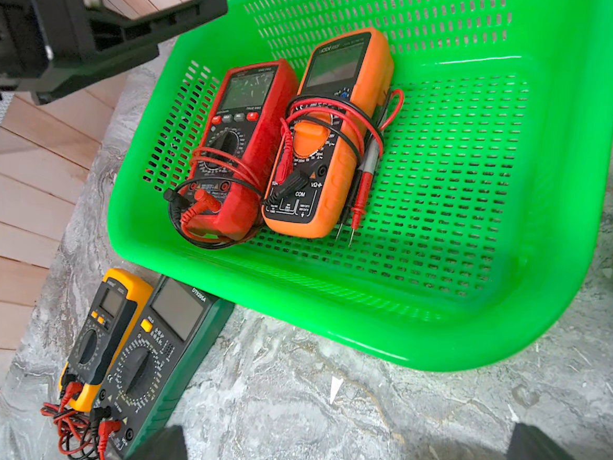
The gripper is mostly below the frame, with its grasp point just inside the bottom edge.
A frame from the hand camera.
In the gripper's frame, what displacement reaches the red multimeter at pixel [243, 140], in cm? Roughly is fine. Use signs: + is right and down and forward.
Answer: [-10, -3, 26]
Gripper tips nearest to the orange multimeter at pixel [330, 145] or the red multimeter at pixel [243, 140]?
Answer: orange multimeter
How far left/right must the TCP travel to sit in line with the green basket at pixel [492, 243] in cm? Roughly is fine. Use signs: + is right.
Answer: 10
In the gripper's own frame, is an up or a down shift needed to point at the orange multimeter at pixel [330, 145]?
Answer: up
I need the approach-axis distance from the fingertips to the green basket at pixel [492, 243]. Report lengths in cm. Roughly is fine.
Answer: 16
